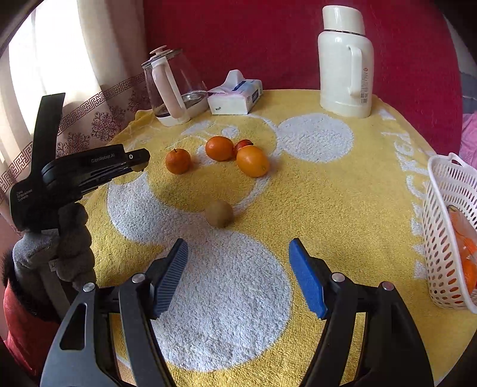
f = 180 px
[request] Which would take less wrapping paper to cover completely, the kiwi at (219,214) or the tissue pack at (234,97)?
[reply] the kiwi
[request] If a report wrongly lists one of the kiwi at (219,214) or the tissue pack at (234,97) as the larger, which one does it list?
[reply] the kiwi
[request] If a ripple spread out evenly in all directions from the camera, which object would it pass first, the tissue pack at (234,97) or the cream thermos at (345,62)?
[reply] the cream thermos
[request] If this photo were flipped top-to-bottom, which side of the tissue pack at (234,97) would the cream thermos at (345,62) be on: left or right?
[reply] right
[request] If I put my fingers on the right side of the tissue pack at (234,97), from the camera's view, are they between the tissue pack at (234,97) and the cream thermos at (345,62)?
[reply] yes
